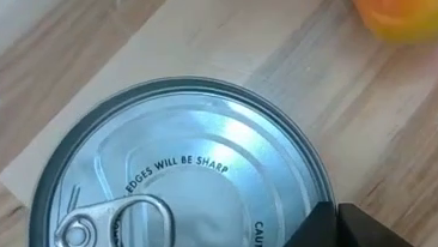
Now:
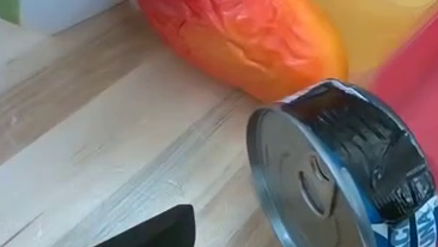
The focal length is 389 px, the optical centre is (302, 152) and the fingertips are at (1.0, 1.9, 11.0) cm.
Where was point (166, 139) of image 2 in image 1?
[290, 25]
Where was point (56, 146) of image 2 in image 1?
[170, 30]
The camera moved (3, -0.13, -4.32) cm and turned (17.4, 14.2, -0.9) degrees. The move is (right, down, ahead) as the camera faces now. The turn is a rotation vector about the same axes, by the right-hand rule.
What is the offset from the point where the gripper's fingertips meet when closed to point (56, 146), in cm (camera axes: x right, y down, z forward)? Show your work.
Match in image 1: (170, 30)
Lens distortion: small
With the camera's turn undone = (170, 30) rotated by (-17.4, -14.2, 0.9) degrees = (61, 142)
Parallax in x = 61 − 56 = 5 px, too small to triangulate
Depth ≈ 17.7 cm
Right of the camera = (x − centre x) × depth / focal length = (56 − 302) × 17.7 / 389 = -11.2 cm
Down from the camera = (y − centre y) × depth / focal length = (146 − 152) × 17.7 / 389 = -0.3 cm
From the fingertips = (right, down, depth) − fingertips = (-11.2, -0.3, 17.7) − (1.0, 1.9, 11.0) = (-12.2, -2.2, 6.7) cm
If I closed now, would that point be between the fingertips? no
